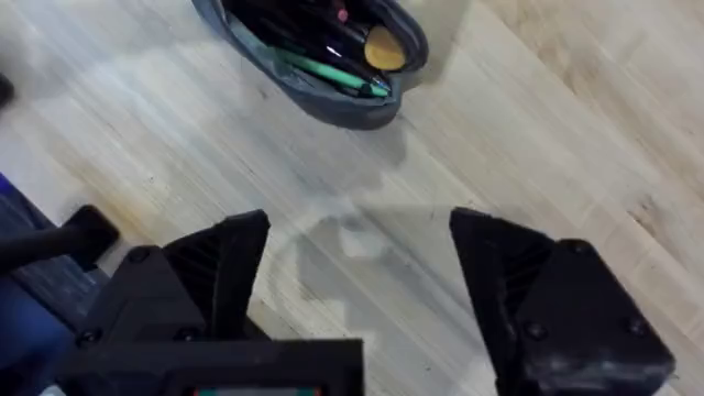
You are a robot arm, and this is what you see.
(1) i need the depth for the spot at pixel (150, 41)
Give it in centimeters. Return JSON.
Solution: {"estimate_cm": 39.2}
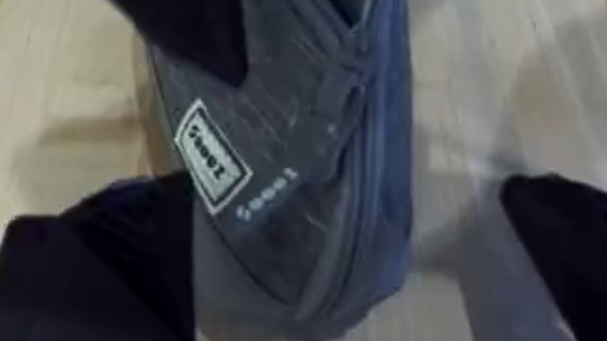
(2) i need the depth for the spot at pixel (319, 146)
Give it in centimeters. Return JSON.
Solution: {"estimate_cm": 19.4}
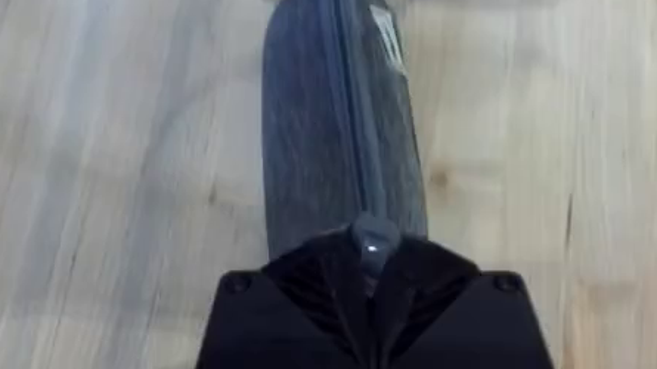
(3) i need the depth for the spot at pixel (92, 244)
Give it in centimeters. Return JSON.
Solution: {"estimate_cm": 29.0}
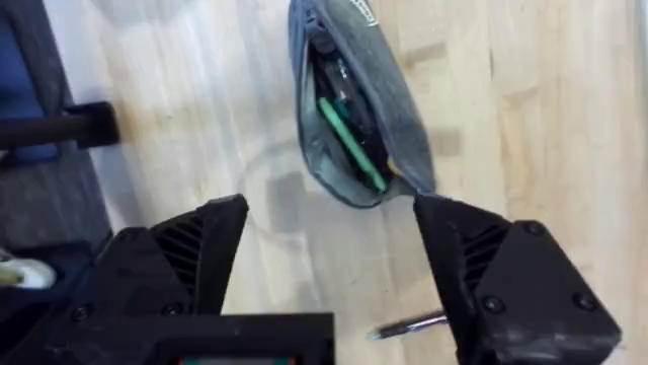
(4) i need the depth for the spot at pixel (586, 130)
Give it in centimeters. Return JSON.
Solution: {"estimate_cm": 38.9}
